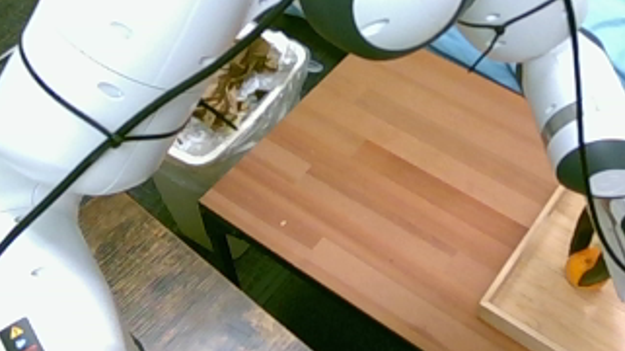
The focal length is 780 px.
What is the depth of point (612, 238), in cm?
90.0
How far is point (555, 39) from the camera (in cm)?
56.2
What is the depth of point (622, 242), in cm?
87.9
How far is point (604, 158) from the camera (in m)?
0.734
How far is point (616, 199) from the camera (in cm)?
77.1
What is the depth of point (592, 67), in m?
0.795
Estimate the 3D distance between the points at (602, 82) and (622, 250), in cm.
21.7
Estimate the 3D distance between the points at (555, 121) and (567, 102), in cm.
2.2
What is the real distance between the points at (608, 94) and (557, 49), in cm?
22.6
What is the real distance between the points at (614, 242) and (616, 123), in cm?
21.4
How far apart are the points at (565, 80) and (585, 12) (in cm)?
23.4
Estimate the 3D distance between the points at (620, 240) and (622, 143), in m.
0.198
